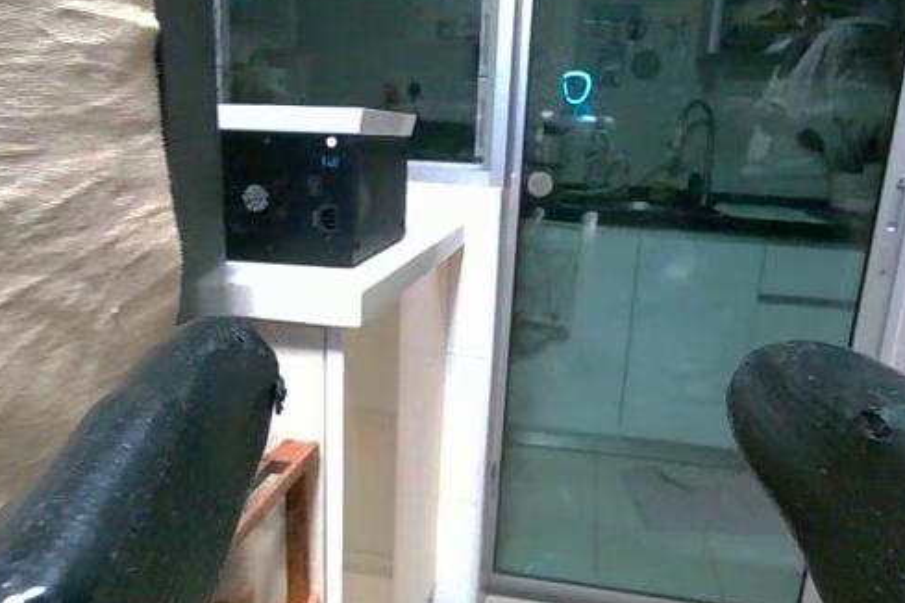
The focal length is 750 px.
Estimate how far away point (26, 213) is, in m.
0.352
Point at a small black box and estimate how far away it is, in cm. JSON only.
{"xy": [315, 200], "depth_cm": 73.1}
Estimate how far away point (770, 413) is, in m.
0.090
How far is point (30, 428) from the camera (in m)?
0.362
